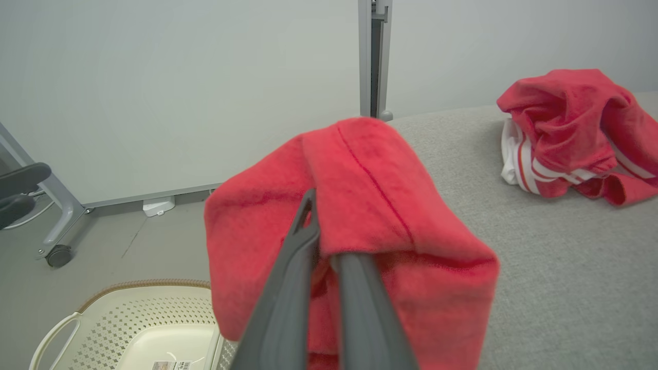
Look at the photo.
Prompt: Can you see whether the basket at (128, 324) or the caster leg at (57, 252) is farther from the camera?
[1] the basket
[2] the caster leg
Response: 2

